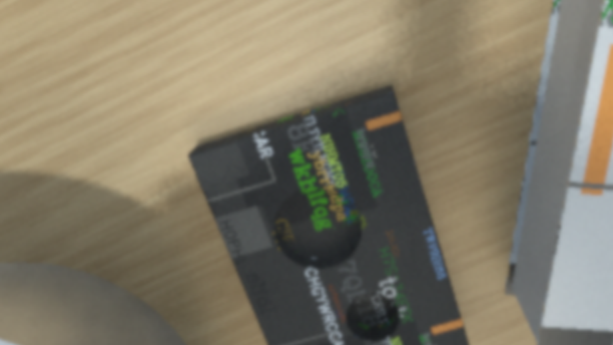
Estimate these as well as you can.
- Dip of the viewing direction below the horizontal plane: 72°
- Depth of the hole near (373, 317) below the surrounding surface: 0.3 inches
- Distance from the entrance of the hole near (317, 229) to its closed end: 0.2 inches
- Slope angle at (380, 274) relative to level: 0°
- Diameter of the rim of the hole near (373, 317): 0.5 inches
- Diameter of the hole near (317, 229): 0.8 inches
